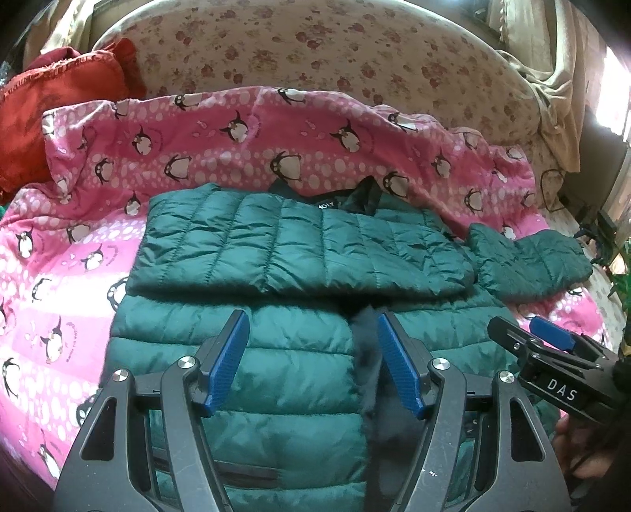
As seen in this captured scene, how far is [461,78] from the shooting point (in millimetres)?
345

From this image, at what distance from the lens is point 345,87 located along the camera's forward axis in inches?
13.85

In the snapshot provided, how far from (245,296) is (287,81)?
1.219 ft

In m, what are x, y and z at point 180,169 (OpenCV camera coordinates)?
(-0.221, -0.150, 0.345)

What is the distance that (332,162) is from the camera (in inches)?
14.77

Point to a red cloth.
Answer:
(51, 103)

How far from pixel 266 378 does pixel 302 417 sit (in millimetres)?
36

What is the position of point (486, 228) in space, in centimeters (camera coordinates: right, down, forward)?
(30.6, -5.3, 34.7)

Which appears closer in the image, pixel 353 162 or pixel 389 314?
pixel 389 314

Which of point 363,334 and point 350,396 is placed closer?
point 350,396

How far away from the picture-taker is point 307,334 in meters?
0.180

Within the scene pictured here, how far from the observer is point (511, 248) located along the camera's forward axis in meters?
0.350

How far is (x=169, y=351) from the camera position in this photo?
5.83 inches

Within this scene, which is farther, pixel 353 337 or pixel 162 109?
pixel 162 109

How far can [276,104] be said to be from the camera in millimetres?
332

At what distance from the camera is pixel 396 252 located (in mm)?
276

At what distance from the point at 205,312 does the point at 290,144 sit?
0.962ft

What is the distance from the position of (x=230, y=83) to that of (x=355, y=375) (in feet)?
1.551
